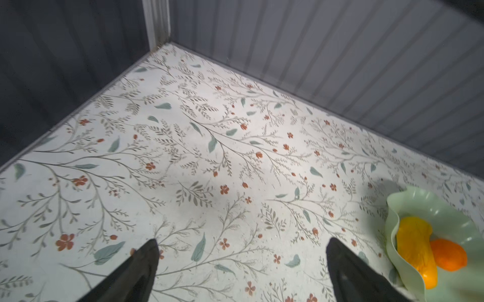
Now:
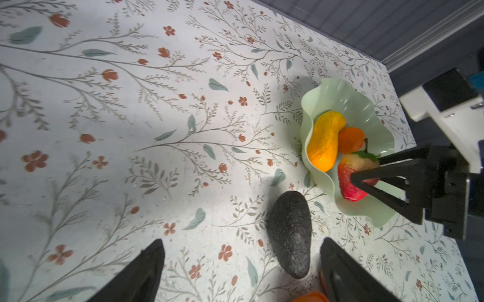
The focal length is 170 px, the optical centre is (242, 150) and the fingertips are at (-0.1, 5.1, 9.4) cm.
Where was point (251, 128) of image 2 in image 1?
[338, 209]
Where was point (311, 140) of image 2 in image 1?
[398, 237]
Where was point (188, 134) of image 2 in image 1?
[294, 199]
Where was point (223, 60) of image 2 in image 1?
[321, 156]
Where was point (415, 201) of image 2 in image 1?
out of view
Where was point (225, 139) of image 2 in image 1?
[318, 210]
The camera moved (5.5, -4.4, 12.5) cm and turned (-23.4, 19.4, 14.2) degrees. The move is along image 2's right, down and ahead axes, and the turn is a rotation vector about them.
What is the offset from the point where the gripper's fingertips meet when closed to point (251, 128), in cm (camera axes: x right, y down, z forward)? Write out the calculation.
In image 1: (338, 209)
Lens distortion: small
Corrected for the turn = (338, 209) rotated by (23.4, -19.4, -14.2) degrees = (272, 120)
Shift in x = 272 - 251 = 21 px
Pixels from centre = 272 - 242 = 30 px
Depth = (focal length * move right - pixels from centre * move ahead) / shift = (170 * 5.5 - 30 * 12.5) / 21 = (935 - 375) / 21 = 560 / 21 = 26.7 cm
Right of the camera ≈ 1.4 cm
Down from the camera ≈ -3.2 cm
From the fingertips = (right, down, depth) - fingertips = (1.4, -3.2, 26.7) - (-0.1, 5.1, 9.4) = (1.5, -8.3, 17.3) cm
Is that point where the fingertips would close? no
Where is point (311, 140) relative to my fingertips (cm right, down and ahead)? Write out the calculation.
In image 1: (398, 237)
Lens distortion: small, but non-square pixels can throw off triangulation
Depth by eye ≈ 28.2 cm
Right of the camera = (x - centre x) * depth / focal length = (311 - 242) * 28.2 / 170 = 11.4 cm
Down from the camera = (y - centre y) * depth / focal length = (140 - 150) * 28.2 / 170 = -1.7 cm
From the fingertips = (right, down, depth) - fingertips = (11.4, -1.7, 28.2) - (-0.1, 5.1, 9.4) = (11.5, -6.8, 18.8) cm
Is that point where the fingertips would close? no
